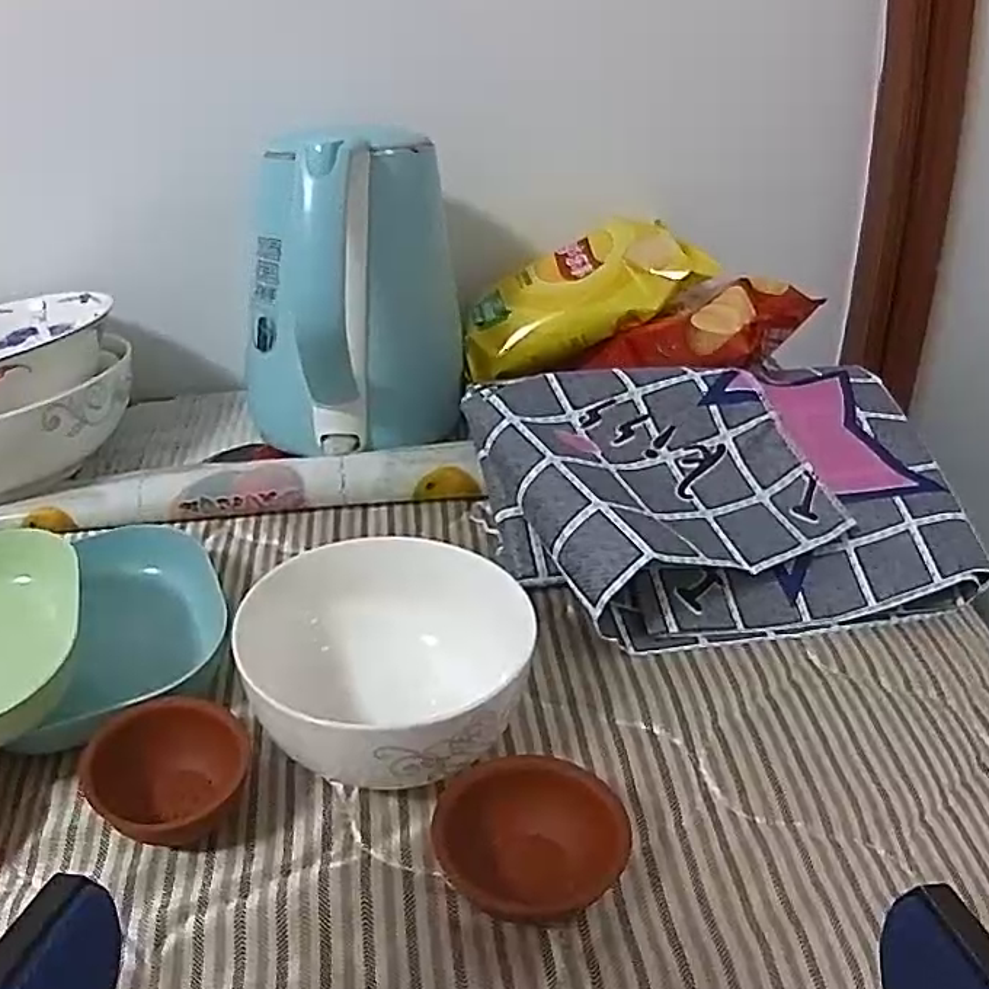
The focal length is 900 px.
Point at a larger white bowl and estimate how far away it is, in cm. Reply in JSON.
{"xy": [383, 658], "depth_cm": 39.9}
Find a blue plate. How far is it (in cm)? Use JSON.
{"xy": [149, 586], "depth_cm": 45.1}
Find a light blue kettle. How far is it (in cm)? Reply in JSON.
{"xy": [351, 284], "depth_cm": 47.3}
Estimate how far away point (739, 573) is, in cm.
45.8
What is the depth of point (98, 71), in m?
0.499
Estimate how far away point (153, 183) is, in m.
0.559
